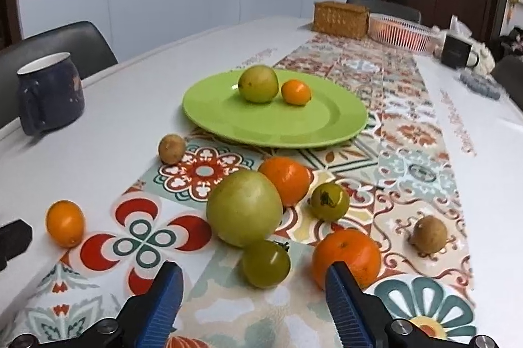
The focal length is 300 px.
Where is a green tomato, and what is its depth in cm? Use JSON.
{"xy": [265, 263], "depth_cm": 17.1}
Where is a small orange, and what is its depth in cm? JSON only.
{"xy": [296, 91], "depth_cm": 35.8}
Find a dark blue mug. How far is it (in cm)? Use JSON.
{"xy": [50, 92], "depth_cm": 29.5}
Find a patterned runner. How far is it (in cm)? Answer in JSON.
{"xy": [263, 339], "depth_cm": 15.4}
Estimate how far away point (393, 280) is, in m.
0.185
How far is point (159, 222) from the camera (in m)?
0.220
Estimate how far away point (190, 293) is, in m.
0.176
